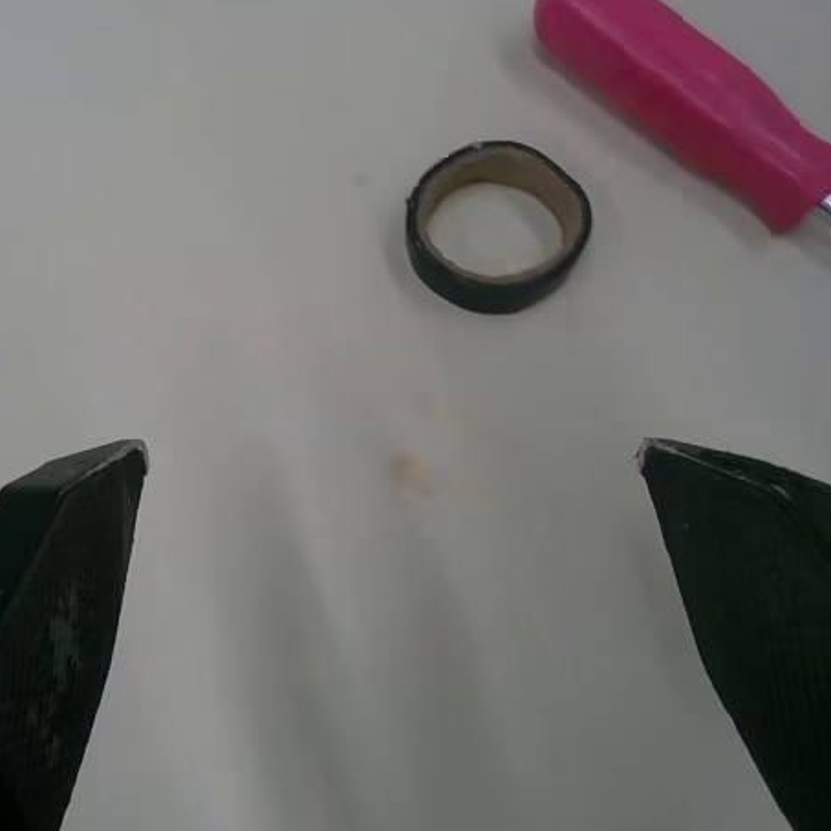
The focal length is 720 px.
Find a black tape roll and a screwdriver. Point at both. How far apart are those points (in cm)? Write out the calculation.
Black tape roll: at (507, 163), depth ≈ 17.9 cm
Screwdriver: at (606, 26), depth ≈ 17.2 cm
Gap across the image ≈ 3.9 cm
Depth gap = 17.9 - 17.2 = 0.7 cm
Distance = √(gap across the image² + depth gap²) = √(3.9² + 0.7²) = 4.0 cm
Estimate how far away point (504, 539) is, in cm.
15.8
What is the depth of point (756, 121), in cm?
16.4
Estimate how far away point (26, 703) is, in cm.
6.1
